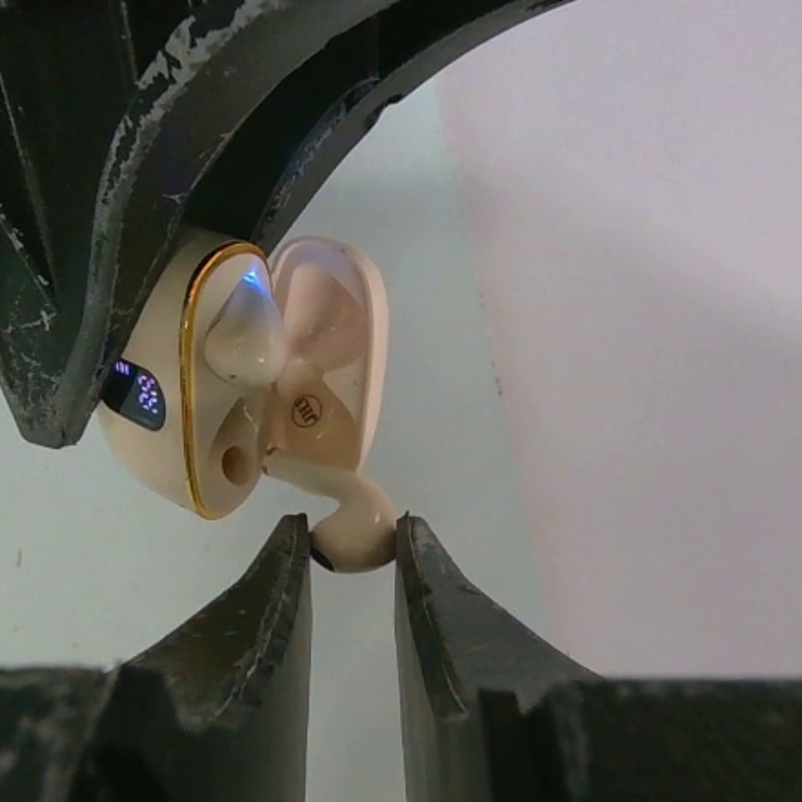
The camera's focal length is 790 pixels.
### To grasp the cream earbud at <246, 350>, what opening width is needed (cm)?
I'd estimate 1.3 centimeters.

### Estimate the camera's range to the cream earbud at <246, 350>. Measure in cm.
The camera is 12.7 centimeters from the cream earbud at <246, 350>.

